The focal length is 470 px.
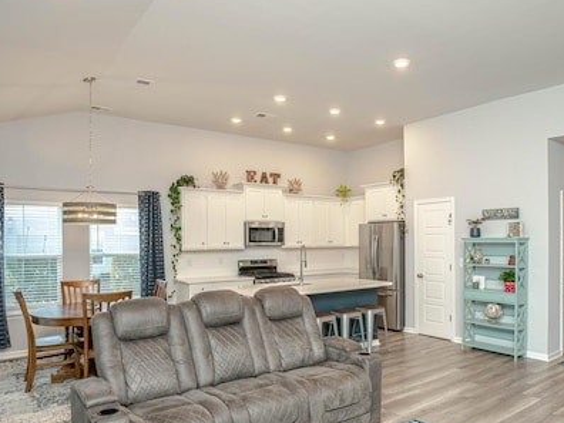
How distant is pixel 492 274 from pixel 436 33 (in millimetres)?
3581

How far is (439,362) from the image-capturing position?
5.56 metres

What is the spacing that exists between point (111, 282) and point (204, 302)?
3.75 meters

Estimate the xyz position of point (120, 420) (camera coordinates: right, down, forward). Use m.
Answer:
(-0.90, 1.17, 2.64)

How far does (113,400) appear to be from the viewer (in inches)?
114

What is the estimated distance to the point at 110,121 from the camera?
7.22m

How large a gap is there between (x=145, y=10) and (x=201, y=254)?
185 inches

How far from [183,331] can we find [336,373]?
1.26 metres

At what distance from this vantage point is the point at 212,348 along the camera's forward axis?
374 cm

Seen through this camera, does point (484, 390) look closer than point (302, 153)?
Yes

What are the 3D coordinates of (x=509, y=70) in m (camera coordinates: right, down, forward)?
(2.51, -1.55, 5.02)

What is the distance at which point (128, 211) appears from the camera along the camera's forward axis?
7.34 m

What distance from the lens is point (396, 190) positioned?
7754 mm

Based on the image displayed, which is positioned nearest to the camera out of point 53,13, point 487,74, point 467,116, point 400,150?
point 53,13

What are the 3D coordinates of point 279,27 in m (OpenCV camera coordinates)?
(-0.01, -1.54, 4.00)

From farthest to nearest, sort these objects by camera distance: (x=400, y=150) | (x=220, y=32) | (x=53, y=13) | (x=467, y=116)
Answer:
(x=400, y=150), (x=467, y=116), (x=220, y=32), (x=53, y=13)

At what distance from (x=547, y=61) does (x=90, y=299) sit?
5.32 meters

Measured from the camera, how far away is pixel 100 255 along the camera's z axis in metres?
7.06

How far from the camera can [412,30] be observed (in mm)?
4026

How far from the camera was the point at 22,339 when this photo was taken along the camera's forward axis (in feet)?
21.5

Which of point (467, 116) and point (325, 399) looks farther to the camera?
point (467, 116)

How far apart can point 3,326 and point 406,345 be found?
5.39 meters

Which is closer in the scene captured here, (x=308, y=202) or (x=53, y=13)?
(x=53, y=13)
